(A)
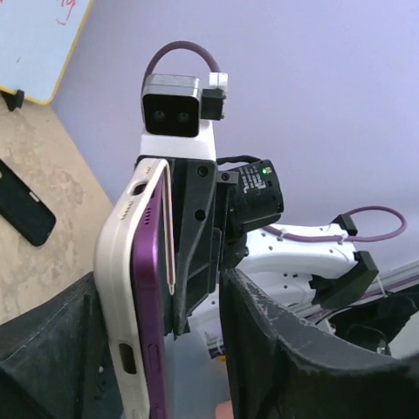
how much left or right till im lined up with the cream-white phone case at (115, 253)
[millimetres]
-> 14 millimeters left.
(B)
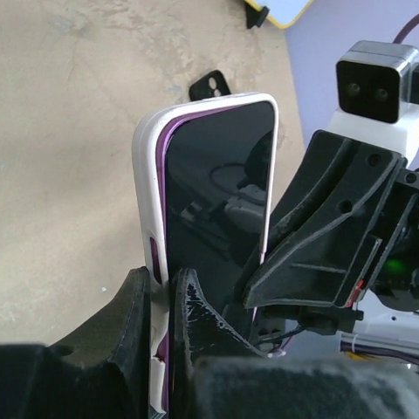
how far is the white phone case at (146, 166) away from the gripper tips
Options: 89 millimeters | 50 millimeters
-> 50 millimeters
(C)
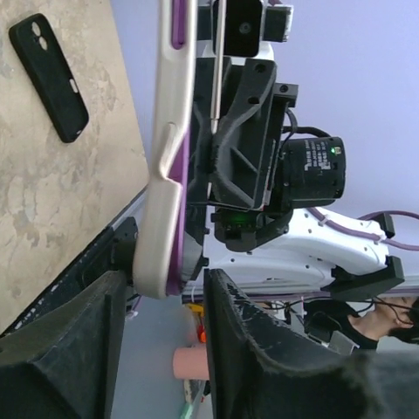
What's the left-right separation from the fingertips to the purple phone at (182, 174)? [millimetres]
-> 7 millimeters right.
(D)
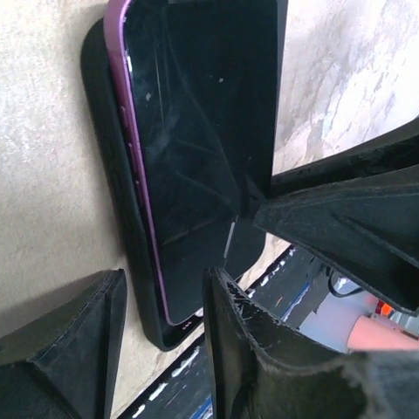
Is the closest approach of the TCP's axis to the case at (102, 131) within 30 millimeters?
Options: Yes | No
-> No
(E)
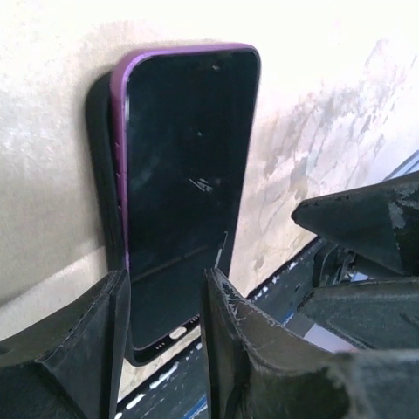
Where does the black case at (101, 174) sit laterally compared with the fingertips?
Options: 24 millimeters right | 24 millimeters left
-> 24 millimeters left
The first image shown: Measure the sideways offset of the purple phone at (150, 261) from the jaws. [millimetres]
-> 3 millimeters left.
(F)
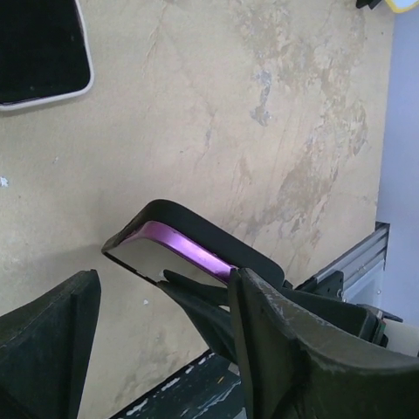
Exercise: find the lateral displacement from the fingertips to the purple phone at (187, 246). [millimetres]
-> 8 millimeters right.
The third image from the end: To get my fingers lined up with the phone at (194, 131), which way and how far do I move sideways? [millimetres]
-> 11 millimeters right.
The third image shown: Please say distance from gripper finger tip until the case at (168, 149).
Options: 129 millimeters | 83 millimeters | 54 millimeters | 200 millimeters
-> 54 millimeters
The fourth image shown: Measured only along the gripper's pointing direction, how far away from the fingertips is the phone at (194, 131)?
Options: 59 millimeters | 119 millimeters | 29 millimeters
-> 29 millimeters
